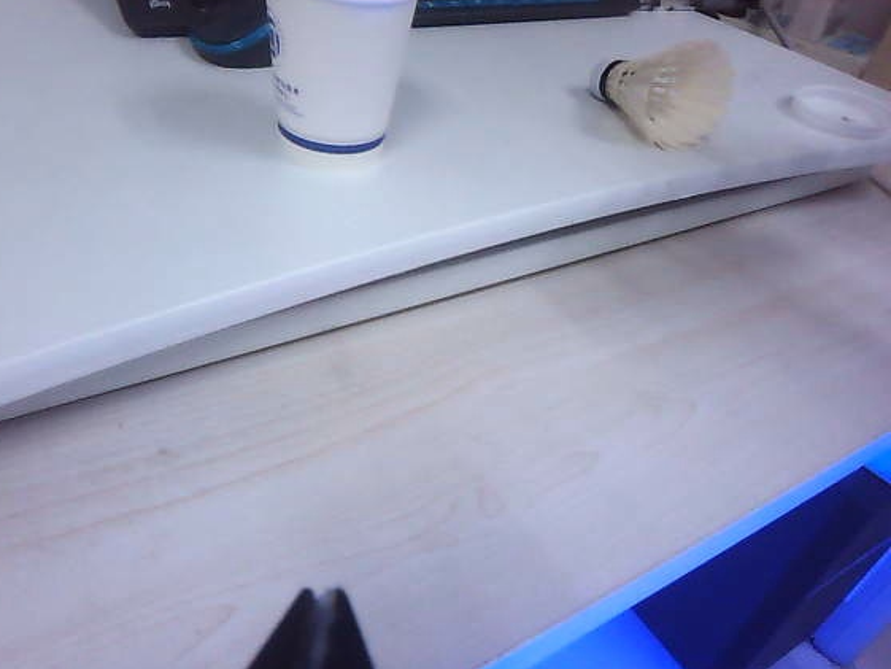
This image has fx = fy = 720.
Along the approach direction, how far must the gripper still advance to reach the shuttlecock (millimetres)? Leave out the unit. 386
Does the end effector have to travel left to line up with the shuttlecock? no
